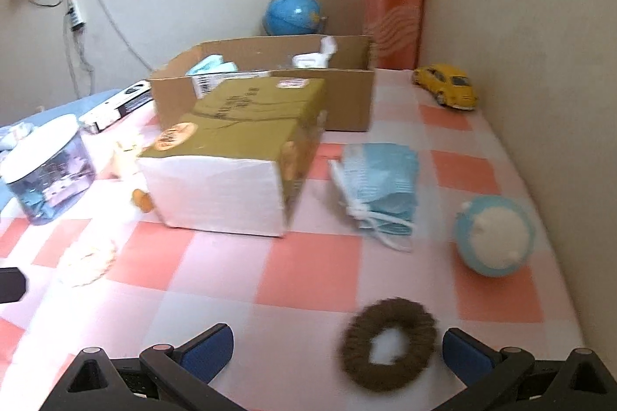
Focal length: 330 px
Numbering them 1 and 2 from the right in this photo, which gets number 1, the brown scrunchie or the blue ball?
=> the blue ball
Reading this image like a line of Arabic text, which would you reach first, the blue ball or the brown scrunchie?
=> the blue ball
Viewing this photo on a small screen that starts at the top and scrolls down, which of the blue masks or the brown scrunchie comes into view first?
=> the blue masks
